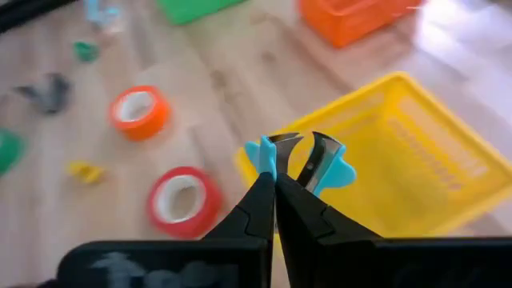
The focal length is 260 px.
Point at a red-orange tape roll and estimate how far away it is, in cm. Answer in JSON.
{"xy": [139, 107], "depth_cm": 31.6}
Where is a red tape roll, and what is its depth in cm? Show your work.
Location: (186, 227)
Edge pixels: (159, 228), (209, 178)
Size in pixels = sqrt((209 - 159)^2 + (228 - 178)^2) = 71 px
Real size ≈ 5.8 cm
Depth = focal length * real size / size in pixels = 260 * 5.8 / 71 = 21.2 cm
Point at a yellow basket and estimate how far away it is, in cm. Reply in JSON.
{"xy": [434, 174], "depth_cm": 21.5}
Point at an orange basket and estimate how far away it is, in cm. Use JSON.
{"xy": [344, 19], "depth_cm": 27.1}
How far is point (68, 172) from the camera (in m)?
0.295
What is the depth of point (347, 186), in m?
0.229
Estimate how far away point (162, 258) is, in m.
0.034
